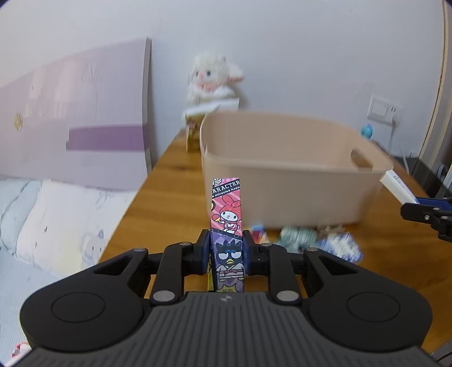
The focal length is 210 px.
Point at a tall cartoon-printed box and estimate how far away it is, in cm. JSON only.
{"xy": [226, 246], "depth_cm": 13.5}
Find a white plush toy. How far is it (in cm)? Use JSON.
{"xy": [212, 73], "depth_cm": 52.6}
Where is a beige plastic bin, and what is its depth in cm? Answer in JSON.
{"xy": [297, 168], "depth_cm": 22.4}
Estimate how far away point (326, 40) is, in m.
0.52
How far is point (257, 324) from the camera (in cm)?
4.8
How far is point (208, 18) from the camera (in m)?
0.51
